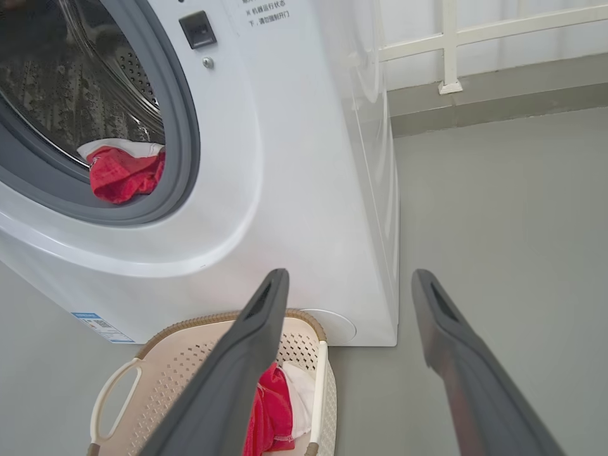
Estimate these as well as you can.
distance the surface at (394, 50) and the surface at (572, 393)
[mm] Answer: 1076mm
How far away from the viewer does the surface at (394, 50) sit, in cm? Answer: 105.5cm
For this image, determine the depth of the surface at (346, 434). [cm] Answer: 41.8cm
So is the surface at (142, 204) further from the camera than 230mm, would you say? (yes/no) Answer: yes
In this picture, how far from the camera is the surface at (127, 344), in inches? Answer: 27.7in
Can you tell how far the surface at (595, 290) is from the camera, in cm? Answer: 44.6cm
